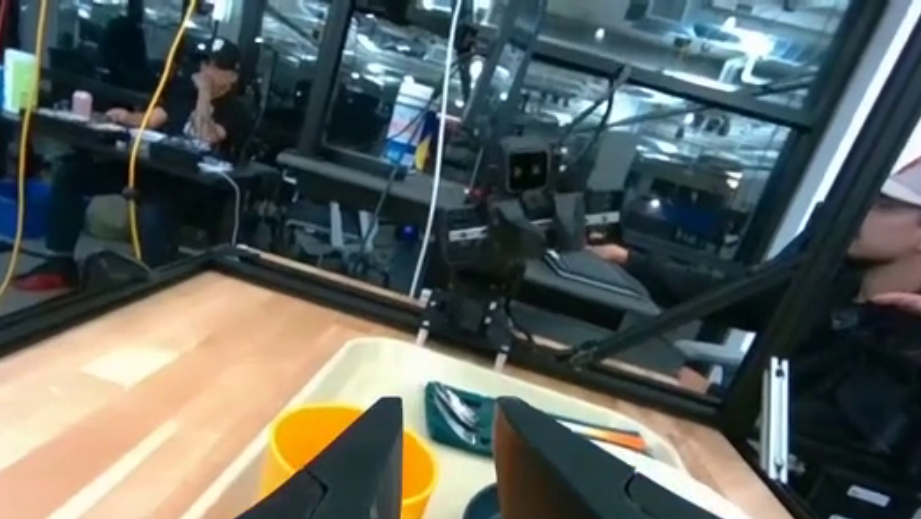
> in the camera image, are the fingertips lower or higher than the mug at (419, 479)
Higher.
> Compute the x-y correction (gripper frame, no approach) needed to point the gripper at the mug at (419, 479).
1.0 cm right and 11.9 cm down.
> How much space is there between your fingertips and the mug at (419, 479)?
Approximately 19.2 cm.
